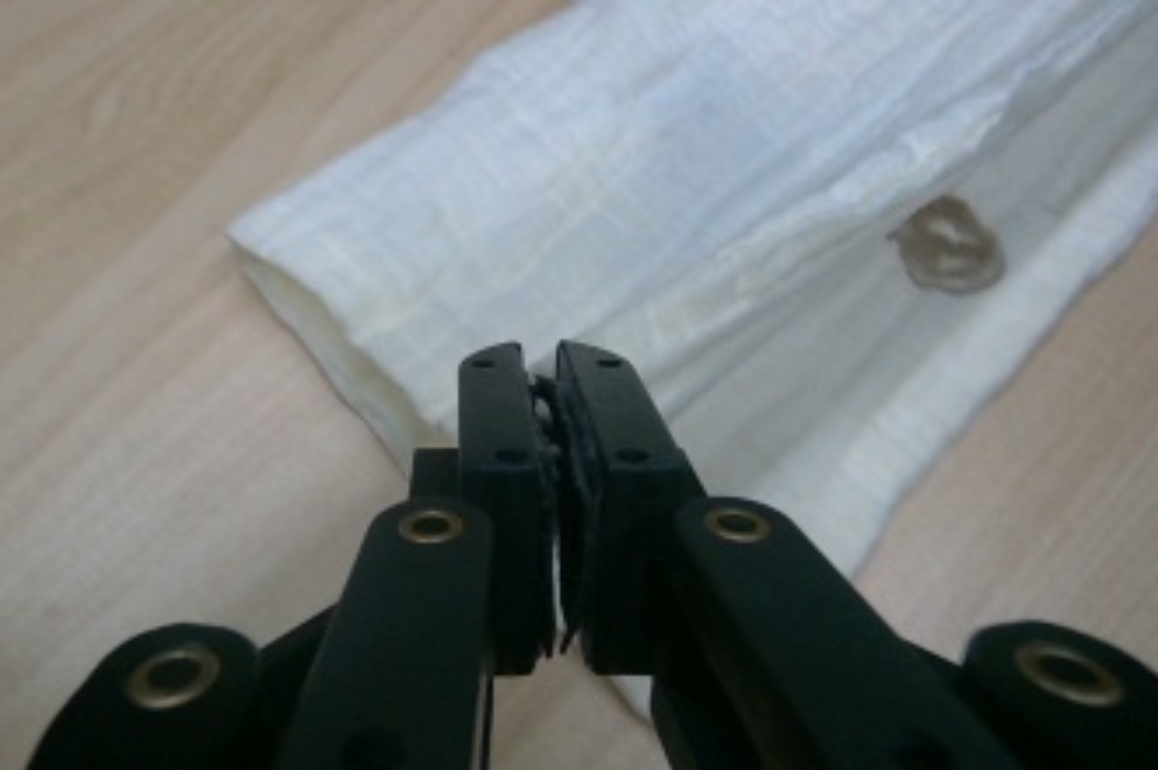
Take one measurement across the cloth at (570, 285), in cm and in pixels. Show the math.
Physical span ≈ 19.5 cm
Endpoints: (257, 285), (1082, 285)
Apparent span = 1082 − 257 = 825 px
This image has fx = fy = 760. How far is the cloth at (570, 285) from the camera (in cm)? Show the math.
Depth = focal length × physical span ÷ apparent span = 760 × 19.5 ÷ 825 = 18.0 cm
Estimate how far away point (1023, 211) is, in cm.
18.8
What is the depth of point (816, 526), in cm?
15.5
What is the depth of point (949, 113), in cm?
19.3
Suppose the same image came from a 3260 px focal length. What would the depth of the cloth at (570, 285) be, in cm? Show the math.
Depth = focal length × physical span ÷ apparent span = 3260 × 19.5 ÷ 825 = 77.1 cm
